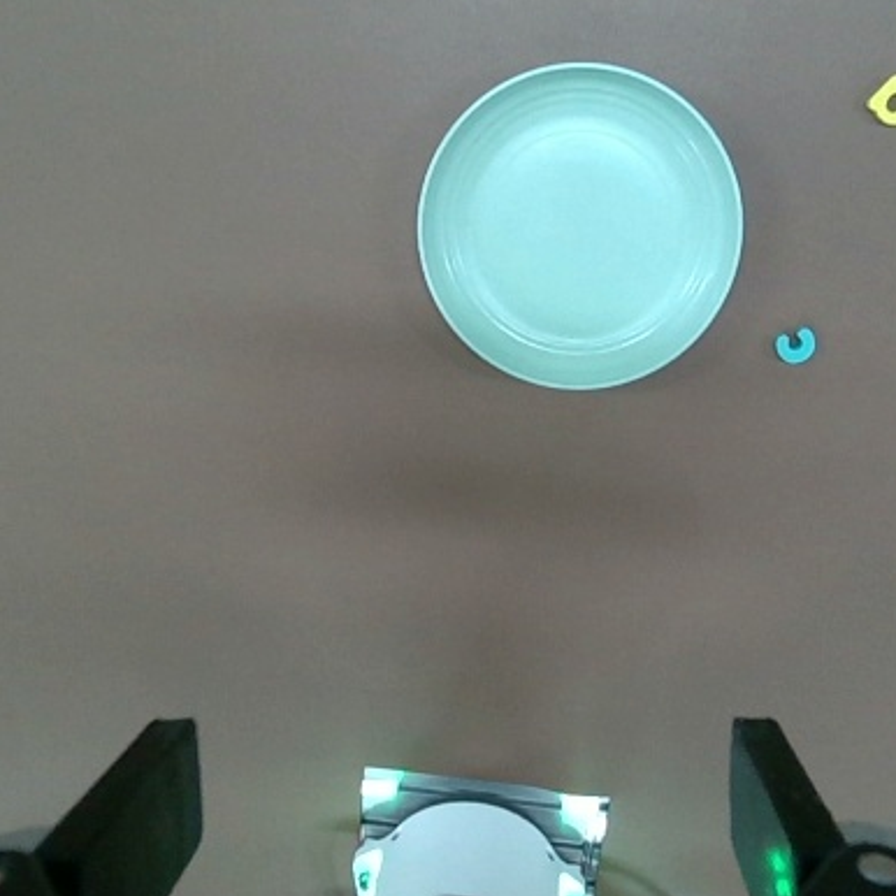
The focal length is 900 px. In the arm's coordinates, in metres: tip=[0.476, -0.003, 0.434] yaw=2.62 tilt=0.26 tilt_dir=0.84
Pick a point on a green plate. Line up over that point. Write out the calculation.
Green plate: pixel (579, 226)
Where the gripper would land: (543, 269)
Offset right in the picture ≈ 0.023 m
Offset up in the picture ≈ 0.027 m
Picture right, in the arm's axes = (cos(yaw), sin(yaw)) = (cos(2.62), sin(2.62)) = (-0.867, 0.498)
Picture up, in the arm's axes = (-sin(yaw), cos(yaw)) = (-0.498, -0.867)
Move = offset right · picture right + offset up · picture up = 0.023 · (-0.867, 0.498) + 0.027 · (-0.498, -0.867) = (-0.033, -0.012) m
New position = tip + move = (0.476, -0.003) + (-0.033, -0.012) = (0.443, -0.015) m
Distance to move = √((-0.033)² + (-0.012)²) = 0.035 m
Lined up to begin with (within 0.02 m)? 0.035 ≥ 0.02, so no
